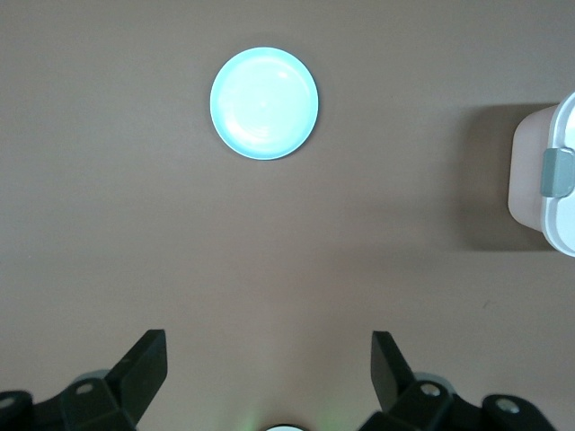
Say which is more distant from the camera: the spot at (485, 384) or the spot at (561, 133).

the spot at (485, 384)

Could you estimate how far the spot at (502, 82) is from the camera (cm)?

58.6 cm

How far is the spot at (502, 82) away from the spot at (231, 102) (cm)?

46.5 cm

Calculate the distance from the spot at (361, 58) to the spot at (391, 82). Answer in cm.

6.4 cm

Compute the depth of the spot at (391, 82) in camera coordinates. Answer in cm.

59.4 cm

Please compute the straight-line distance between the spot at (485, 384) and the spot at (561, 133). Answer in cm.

49.3 cm

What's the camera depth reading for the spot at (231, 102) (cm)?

60.3 cm

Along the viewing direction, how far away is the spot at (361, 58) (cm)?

59.0 cm

